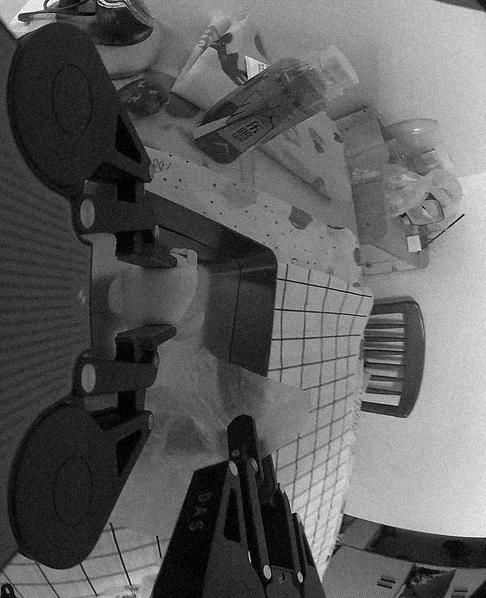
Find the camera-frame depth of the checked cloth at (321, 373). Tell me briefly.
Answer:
Approximately 16.8 inches.
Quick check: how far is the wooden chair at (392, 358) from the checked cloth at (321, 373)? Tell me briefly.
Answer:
About 31.2 inches.
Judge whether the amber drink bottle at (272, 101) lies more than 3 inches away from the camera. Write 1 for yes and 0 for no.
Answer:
1
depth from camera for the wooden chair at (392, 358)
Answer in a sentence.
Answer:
The wooden chair at (392, 358) sits about 40.0 inches away.
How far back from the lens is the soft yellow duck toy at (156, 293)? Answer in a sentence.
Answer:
It's 5.9 inches away.
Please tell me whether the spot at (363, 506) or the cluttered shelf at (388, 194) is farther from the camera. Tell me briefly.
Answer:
Probably the spot at (363, 506).
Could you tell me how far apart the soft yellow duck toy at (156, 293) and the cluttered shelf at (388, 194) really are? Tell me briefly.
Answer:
Around 25.0 inches.
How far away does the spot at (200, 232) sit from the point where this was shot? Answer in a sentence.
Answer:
It's about 9.6 inches away.
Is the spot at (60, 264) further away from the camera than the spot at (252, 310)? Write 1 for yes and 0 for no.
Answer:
0
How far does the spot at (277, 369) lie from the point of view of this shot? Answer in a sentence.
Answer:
The camera is 14.1 inches from the spot at (277, 369).
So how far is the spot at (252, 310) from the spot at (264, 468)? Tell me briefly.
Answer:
Approximately 6.3 inches.
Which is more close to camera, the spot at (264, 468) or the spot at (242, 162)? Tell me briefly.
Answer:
The spot at (264, 468), by the look of it.
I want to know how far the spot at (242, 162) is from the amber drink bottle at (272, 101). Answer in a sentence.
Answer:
That's roughly 5.2 inches.
